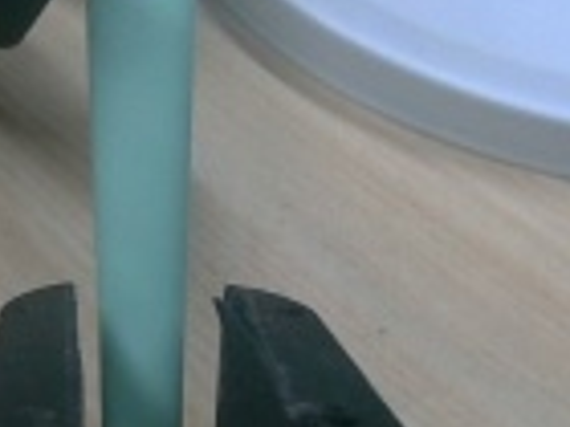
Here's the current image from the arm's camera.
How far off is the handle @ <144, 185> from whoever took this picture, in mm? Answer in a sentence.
Looking through the camera, the handle @ <144, 185> is about 91mm away.
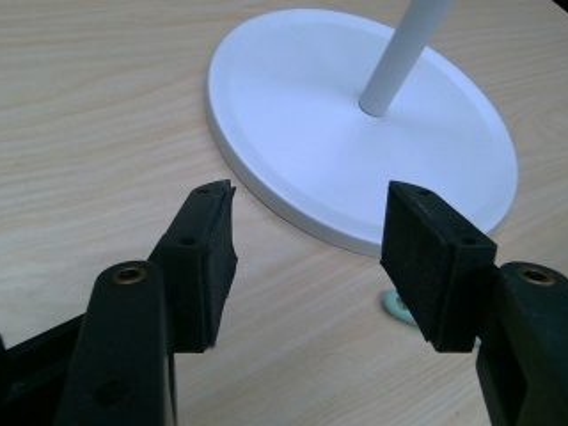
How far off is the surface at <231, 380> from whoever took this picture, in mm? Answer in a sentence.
Looking through the camera, the surface at <231, 380> is about 152mm away.
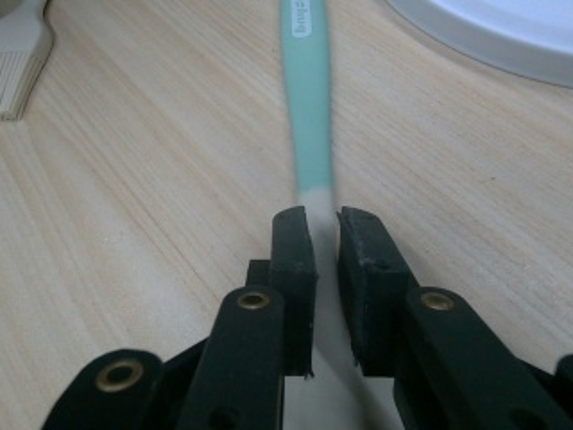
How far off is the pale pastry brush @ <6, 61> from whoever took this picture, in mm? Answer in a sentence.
Looking through the camera, the pale pastry brush @ <6, 61> is about 161mm away.
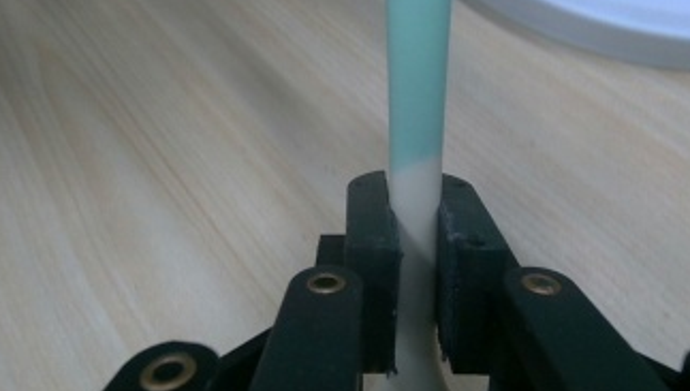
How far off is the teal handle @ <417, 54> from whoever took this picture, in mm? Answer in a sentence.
Looking through the camera, the teal handle @ <417, 54> is about 61mm away.
